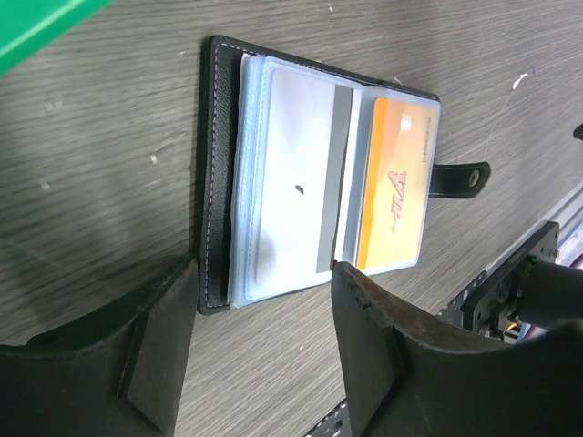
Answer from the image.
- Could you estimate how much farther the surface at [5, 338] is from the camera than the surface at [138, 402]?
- 1.2 inches.
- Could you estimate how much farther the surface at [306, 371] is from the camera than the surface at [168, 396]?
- 4.2 inches.
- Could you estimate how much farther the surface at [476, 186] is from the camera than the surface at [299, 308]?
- 1.3 inches.
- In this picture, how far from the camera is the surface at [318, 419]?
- 9.0 inches.
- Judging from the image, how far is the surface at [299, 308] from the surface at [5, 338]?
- 4.9 inches.
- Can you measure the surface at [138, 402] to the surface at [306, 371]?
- 5.7 inches.
